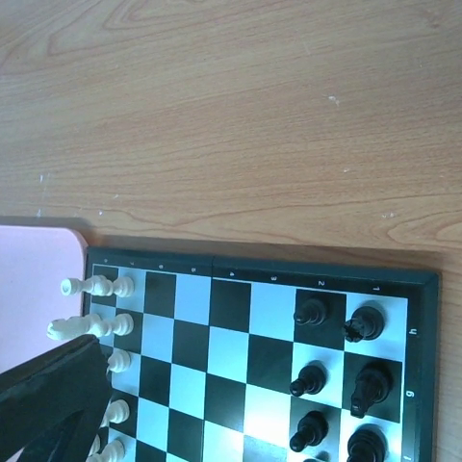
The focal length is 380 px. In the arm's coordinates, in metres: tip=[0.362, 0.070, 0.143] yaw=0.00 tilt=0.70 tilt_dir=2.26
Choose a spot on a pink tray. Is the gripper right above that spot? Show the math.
Pink tray: at (25, 262)
Where the gripper would land: (395, 310)
Offset right in the image ≈ -0.382 m
Offset up in the image ≈ 0.020 m
Image right, in the arm's axes = (cos(yaw), sin(yaw)) = (cos(0.00), sin(0.00)) = (1.000, 0.000)
Image up, in the arm's axes = (-sin(yaw), cos(yaw)) = (0.000, 1.000)
Move = offset right * image right + offset up * image up = -0.382 * (1.000, 0.000) + 0.020 * (0.000, 1.000) = (-0.382, 0.020) m
Target = tip + move = (0.362, 0.070) + (-0.382, 0.020) = (-0.020, 0.090) m
Distance to move = sqrt((-0.382)^2 + 0.020^2) = 0.383 m
Lined up (within 0.02 m)? 0.383 >= 0.02, so no
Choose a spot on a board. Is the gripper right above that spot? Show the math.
Board: at (218, 346)
Where the gripper would land: (395, 310)
Offset right in the image ≈ -0.117 m
Offset up in the image ≈ -0.033 m
Image right, in the arm's axes = (cos(yaw), sin(yaw)) = (cos(0.00), sin(0.00)) = (1.000, 0.000)
Image up, in the arm's axes = (-sin(yaw), cos(yaw)) = (0.000, 1.000)
Move = offset right * image right + offset up * image up = -0.117 * (1.000, 0.000) + (-0.033) * (0.000, 1.000) = (-0.117, -0.033) m
Target = tip + move = (0.362, 0.070) + (-0.117, -0.033) = (0.245, 0.037) m
Distance to move = sqrt((-0.117)^2 + (-0.033)^2) = 0.122 m
Lined up (within 0.02 m)? 0.122 >= 0.02, so no
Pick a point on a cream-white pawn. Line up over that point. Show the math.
Cream-white pawn: at (116, 413)
Where the gripper would land: (395, 310)
Offset right in the image ≈ -0.204 m
Offset up in the image ≈ -0.090 m
Image right, in the arm's axes = (cos(yaw), sin(yaw)) = (cos(0.00), sin(0.00)) = (1.000, 0.000)
Image up, in the arm's axes = (-sin(yaw), cos(yaw)) = (0.000, 1.000)
Move = offset right * image right + offset up * image up = -0.204 * (1.000, 0.000) + (-0.090) * (0.000, 1.000) = (-0.204, -0.090) m
Target = tip + move = (0.362, 0.070) + (-0.204, -0.090) = (0.158, -0.020) m
Distance to move = sqrt((-0.204)^2 + (-0.090)^2) = 0.223 m
Lined up already (within 0.02 m)? 0.223 >= 0.02, so no
